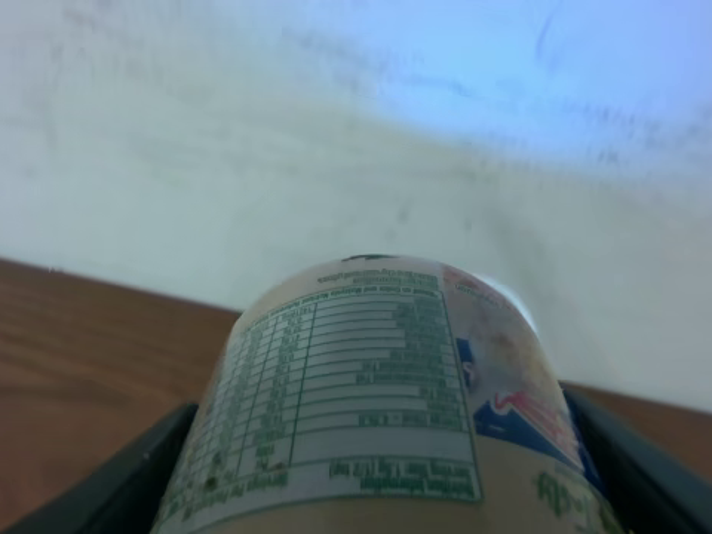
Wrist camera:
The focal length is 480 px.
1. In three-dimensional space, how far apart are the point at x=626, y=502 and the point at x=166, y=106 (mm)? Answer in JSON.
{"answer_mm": 202}
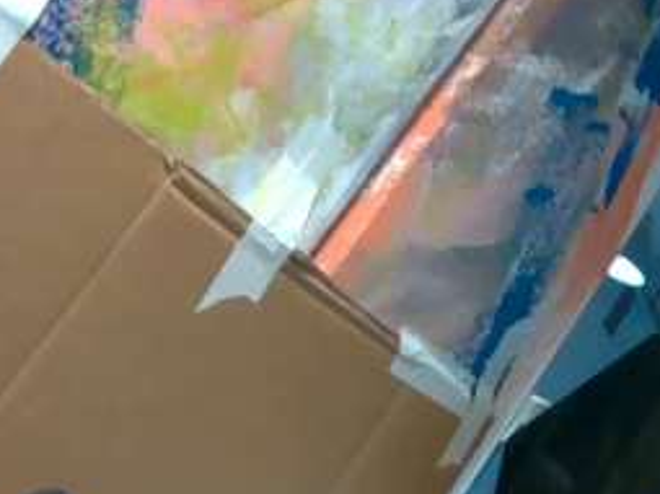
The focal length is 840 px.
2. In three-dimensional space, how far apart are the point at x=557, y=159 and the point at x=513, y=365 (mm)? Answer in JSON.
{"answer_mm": 262}
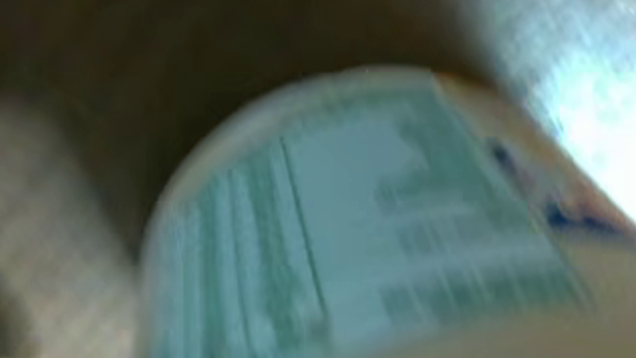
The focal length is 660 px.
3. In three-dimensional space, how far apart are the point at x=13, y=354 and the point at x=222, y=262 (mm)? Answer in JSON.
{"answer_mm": 55}
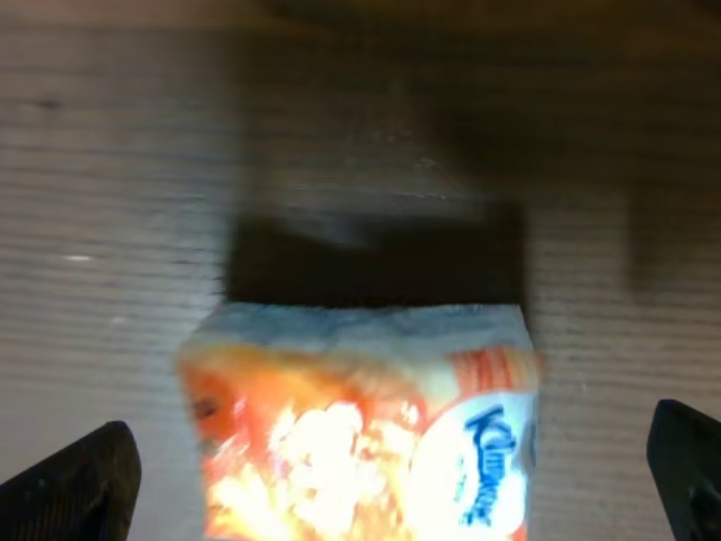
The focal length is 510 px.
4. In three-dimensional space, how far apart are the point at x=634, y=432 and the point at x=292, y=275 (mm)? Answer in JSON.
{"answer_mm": 96}
